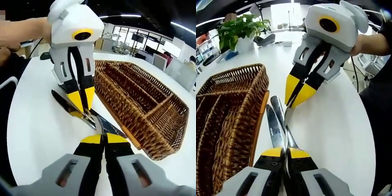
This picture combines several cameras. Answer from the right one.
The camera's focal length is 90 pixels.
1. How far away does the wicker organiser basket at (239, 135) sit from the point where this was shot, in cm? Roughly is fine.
9cm
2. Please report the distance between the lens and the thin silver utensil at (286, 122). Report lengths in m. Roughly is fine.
0.15m
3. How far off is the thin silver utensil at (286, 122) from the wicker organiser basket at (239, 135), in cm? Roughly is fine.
8cm
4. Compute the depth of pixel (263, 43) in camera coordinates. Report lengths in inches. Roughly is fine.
19in
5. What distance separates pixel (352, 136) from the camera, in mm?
122mm
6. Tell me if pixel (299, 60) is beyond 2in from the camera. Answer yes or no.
Yes
